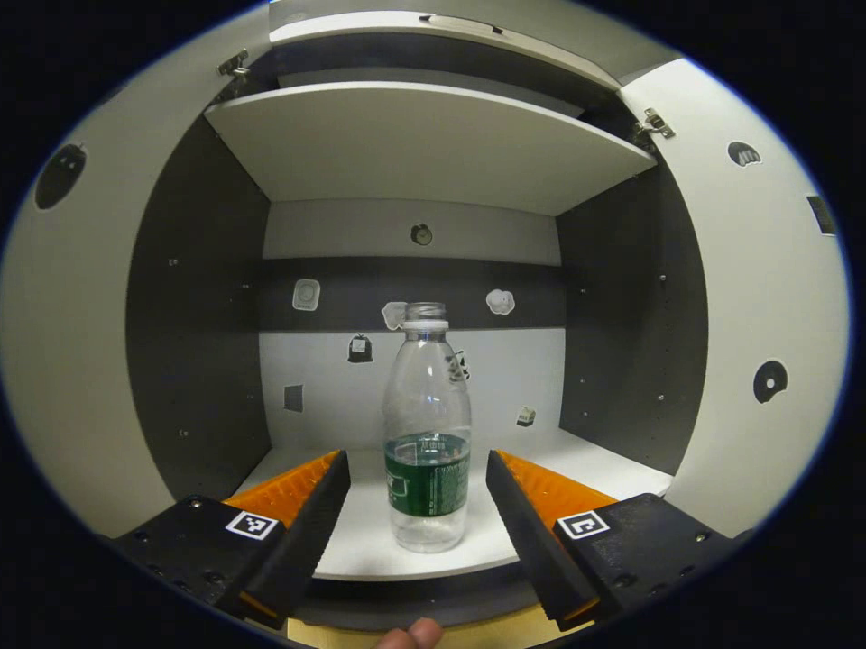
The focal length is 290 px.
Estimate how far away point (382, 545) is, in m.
0.189
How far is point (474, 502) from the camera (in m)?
0.268
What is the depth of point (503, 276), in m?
0.440
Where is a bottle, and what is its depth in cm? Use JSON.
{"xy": [428, 434], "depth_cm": 16.8}
